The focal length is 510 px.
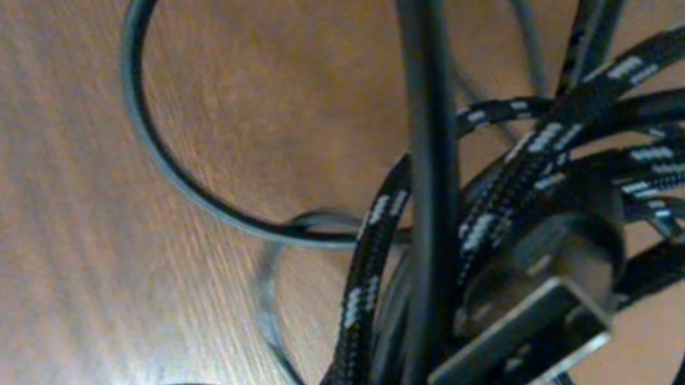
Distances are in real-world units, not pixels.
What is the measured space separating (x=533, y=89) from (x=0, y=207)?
163 millimetres

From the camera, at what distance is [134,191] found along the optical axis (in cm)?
15.4

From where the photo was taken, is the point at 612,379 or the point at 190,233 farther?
the point at 612,379

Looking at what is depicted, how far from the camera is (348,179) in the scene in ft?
0.526

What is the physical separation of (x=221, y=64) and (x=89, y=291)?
79 mm

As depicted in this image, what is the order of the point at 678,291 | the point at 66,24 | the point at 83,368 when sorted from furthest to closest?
the point at 678,291 > the point at 83,368 > the point at 66,24

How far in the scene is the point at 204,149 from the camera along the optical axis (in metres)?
0.154

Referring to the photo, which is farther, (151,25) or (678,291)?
(678,291)

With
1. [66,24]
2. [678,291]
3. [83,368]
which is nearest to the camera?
[66,24]

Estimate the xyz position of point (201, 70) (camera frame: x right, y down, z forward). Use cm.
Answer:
(-4.0, -3.5, 14.8)

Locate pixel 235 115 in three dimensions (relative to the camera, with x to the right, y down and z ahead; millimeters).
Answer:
(-31, -22, 152)

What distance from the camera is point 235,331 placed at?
168 mm

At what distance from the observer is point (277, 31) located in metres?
0.148

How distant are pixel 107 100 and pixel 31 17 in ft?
0.087

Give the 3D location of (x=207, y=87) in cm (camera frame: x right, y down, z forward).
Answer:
(-3.8, -3.0, 15.0)

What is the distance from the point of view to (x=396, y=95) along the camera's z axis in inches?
6.14

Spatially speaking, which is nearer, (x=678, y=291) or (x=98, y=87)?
(x=98, y=87)

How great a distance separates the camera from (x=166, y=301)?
16.3cm

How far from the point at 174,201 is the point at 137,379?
61 millimetres

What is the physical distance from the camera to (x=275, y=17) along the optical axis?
147 millimetres

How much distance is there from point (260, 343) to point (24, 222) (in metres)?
0.078

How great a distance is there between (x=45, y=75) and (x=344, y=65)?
8.1 centimetres

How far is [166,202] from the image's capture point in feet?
0.511
